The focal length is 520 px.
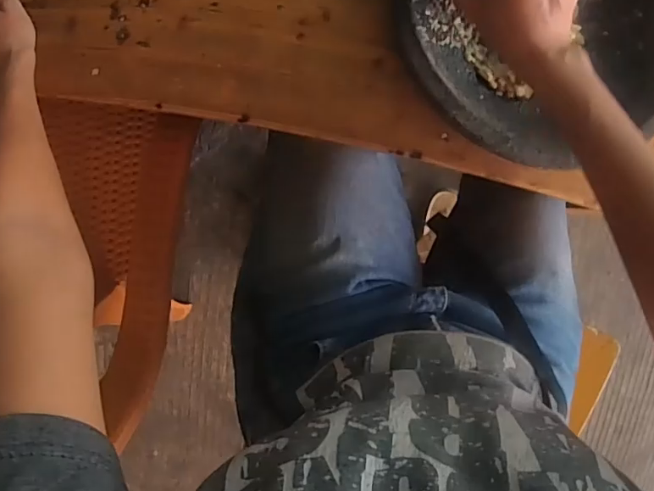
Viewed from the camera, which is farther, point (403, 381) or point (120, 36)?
point (120, 36)

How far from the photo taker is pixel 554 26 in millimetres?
292

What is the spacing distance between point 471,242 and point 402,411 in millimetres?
333

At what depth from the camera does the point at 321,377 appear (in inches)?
16.15

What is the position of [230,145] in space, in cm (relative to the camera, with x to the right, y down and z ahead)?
(-18.7, -19.0, 97.2)

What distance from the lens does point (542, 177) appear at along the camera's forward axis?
1.356 feet

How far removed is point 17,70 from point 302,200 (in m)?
0.29

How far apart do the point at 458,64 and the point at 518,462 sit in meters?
0.29

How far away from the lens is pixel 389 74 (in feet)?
1.33

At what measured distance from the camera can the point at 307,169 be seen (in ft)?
1.71

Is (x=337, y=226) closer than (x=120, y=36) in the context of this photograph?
No

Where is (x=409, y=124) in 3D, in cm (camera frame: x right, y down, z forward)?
(6.5, -9.8, 41.0)

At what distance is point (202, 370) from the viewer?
3.283 ft

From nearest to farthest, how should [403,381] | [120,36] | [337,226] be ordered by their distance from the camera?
[403,381], [120,36], [337,226]

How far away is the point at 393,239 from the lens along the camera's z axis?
1.638 feet

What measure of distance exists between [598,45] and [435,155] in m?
0.18

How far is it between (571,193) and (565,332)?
0.550 ft

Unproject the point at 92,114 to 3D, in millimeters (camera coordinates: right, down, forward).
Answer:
(-347, -195, 693)

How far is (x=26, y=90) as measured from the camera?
1.089 feet

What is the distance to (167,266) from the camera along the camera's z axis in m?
0.54

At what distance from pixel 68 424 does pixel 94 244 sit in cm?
60.6

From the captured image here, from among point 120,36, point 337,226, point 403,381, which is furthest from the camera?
point 337,226
